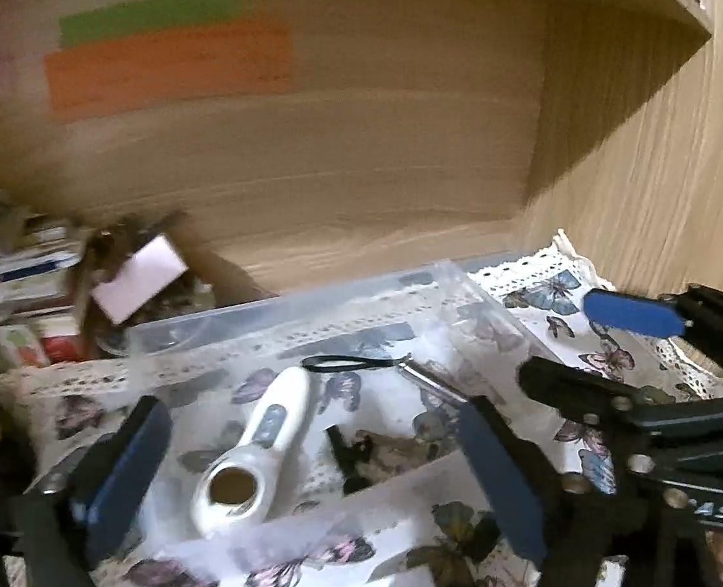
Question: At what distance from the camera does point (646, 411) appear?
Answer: The depth is 10.4 centimeters.

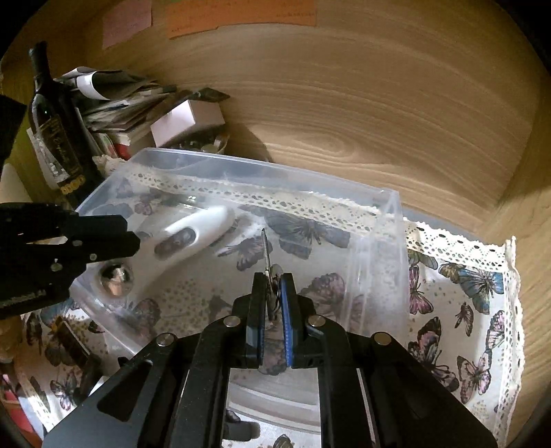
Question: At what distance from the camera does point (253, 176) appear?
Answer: The depth is 19.6 centimeters.

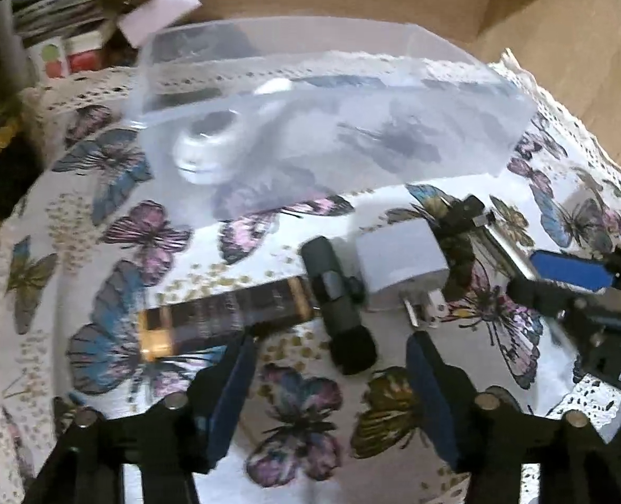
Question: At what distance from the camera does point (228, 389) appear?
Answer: The depth is 8.3 centimeters.

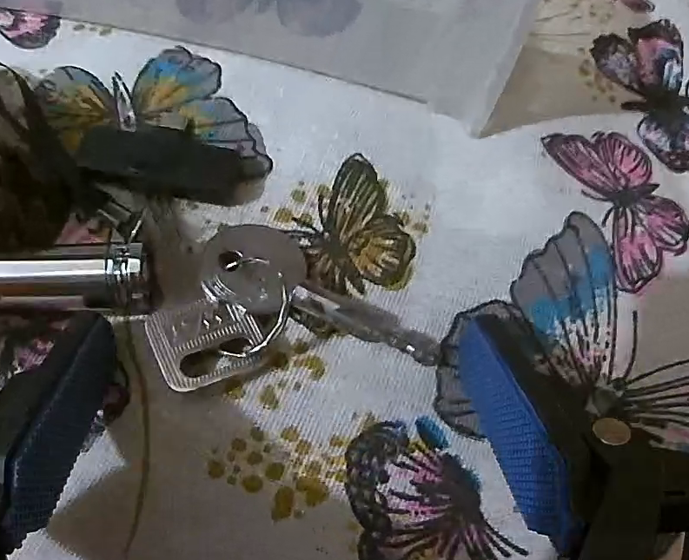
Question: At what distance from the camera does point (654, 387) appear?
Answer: The depth is 12.0 centimeters.

